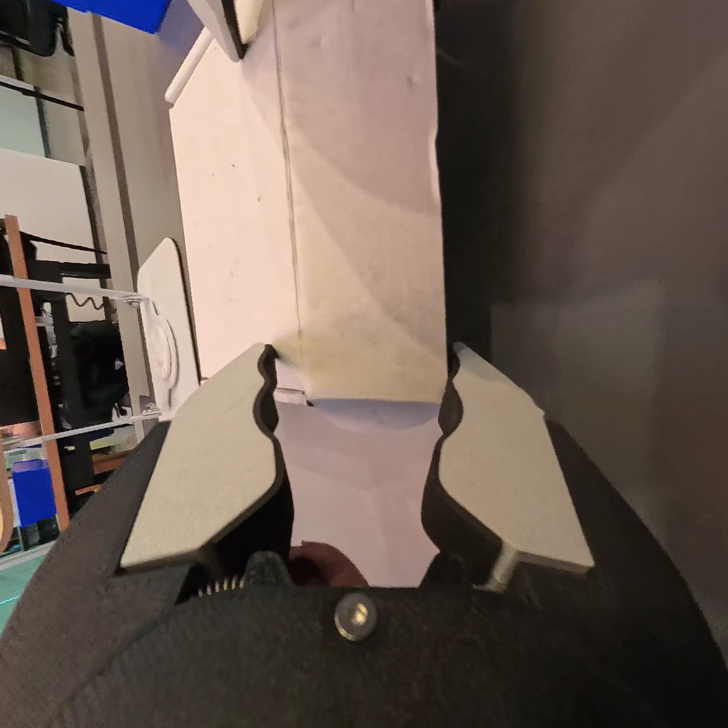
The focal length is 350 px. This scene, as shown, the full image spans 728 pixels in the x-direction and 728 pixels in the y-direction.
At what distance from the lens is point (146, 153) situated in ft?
1.255

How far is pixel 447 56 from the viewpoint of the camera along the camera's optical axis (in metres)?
0.133

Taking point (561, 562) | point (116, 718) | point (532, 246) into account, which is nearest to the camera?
point (116, 718)

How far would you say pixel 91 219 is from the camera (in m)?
3.907

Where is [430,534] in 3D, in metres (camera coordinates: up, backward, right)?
(-0.038, -0.075, 0.014)

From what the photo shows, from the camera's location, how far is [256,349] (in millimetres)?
118

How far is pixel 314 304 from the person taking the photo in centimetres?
12.5

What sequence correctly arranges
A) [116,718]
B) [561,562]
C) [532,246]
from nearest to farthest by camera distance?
[116,718] → [561,562] → [532,246]

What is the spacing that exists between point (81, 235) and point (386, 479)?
498.3 cm

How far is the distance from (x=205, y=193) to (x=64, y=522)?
1725 millimetres

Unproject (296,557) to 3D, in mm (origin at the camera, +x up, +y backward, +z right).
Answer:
(-67, -118, -24)

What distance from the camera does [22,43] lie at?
204.2 cm

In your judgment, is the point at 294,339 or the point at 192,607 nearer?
the point at 192,607

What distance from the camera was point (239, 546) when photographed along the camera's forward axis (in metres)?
0.064

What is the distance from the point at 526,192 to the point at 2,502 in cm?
41.5

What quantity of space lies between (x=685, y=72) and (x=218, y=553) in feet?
0.500

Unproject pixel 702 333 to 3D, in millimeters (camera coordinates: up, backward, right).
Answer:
(8, -92, 88)

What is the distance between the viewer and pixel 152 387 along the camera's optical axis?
0.485 metres

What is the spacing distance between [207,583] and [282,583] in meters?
0.017

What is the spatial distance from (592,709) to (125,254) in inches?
24.44

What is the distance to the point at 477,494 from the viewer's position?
7.0cm

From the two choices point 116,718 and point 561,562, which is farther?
point 561,562

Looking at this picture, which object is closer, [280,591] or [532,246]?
[280,591]
